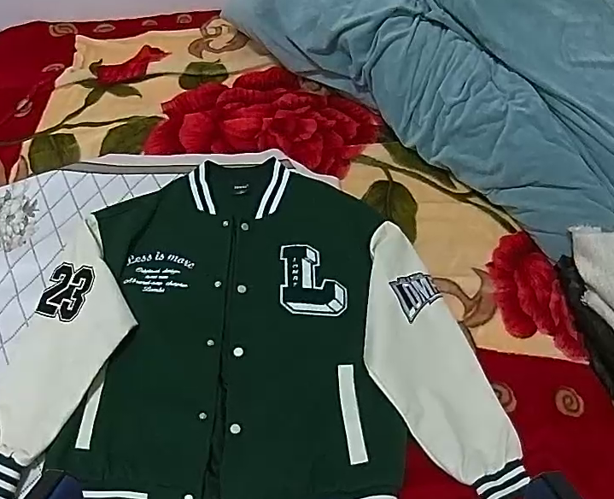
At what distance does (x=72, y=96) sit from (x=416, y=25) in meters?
0.81

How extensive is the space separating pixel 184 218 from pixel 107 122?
37.2 cm

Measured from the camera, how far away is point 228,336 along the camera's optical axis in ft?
2.59

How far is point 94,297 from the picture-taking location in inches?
31.67

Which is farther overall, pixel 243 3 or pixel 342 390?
pixel 243 3

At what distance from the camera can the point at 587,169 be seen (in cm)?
89.1

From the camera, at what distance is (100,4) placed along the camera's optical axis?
1.33 m

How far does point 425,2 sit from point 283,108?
0.39m

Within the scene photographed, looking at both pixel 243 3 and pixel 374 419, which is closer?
pixel 374 419

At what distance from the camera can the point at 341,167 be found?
1.04m

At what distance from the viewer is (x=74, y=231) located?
912 mm

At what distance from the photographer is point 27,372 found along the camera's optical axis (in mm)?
734

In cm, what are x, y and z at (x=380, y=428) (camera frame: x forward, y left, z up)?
(70.4, -10.5, -25.2)

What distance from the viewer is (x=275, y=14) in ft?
3.56

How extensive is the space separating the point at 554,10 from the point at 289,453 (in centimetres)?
99.1

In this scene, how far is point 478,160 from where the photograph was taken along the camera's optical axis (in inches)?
38.26

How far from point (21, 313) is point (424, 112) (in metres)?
0.84

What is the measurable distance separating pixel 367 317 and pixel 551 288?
14.51 inches

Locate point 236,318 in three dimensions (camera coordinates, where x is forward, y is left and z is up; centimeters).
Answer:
(81.0, 11.0, -10.7)

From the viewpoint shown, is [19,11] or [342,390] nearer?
[342,390]

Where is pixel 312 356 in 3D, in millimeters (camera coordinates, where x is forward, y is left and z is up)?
(774, -9, -161)
